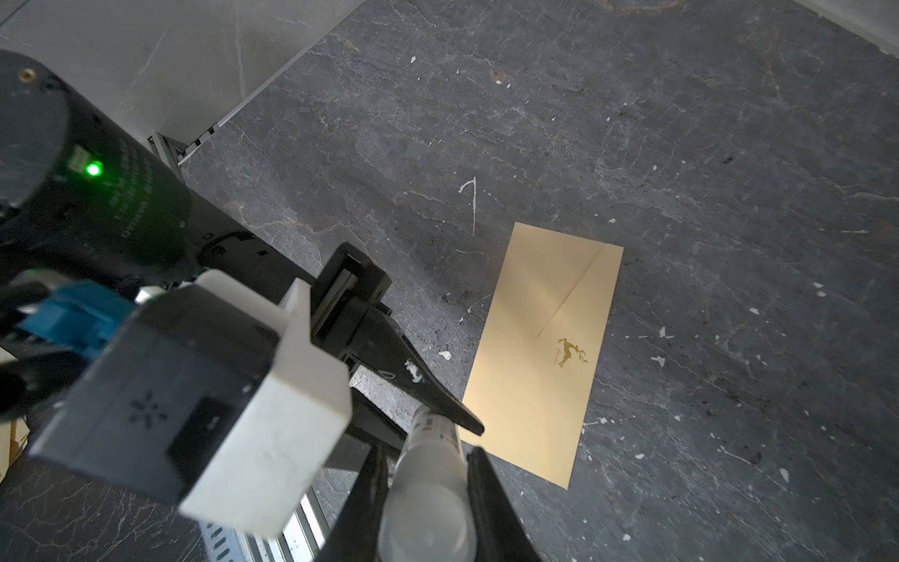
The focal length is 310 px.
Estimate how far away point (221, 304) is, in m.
0.078
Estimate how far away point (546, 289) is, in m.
0.324
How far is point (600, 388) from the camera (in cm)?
29.3
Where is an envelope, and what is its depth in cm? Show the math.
Pixel: (544, 341)
Opposite edges: (480, 340), (596, 368)
Apparent size = sqrt((596 - 480)**2 + (368 - 340)**2) = 119 px
Real size ~ 11.1 cm
Depth = focal length * real size / apparent size = 310 * 11.1 / 119 = 28.9 cm
